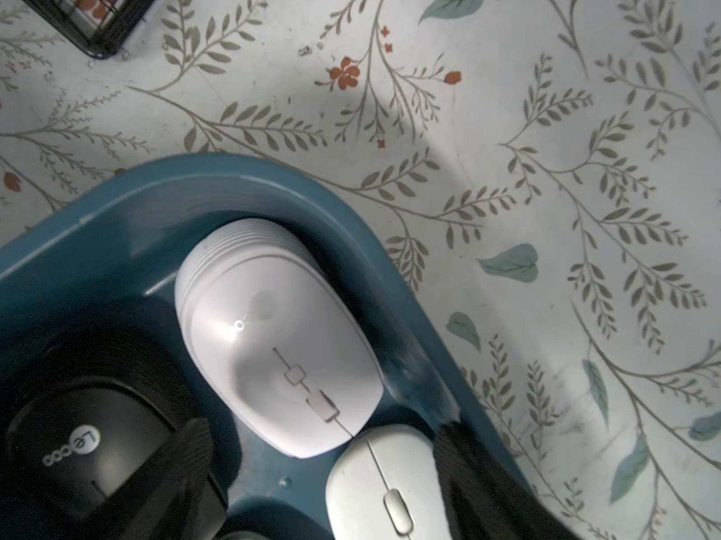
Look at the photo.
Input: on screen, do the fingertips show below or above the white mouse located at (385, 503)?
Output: above
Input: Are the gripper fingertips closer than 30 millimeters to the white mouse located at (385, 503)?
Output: no
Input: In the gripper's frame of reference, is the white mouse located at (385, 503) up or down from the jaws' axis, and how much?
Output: down 45 millimeters
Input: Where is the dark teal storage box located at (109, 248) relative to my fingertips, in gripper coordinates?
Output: left 65 millimeters, up 52 millimeters, forward 19 millimeters
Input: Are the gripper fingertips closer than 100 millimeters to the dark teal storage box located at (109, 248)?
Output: yes
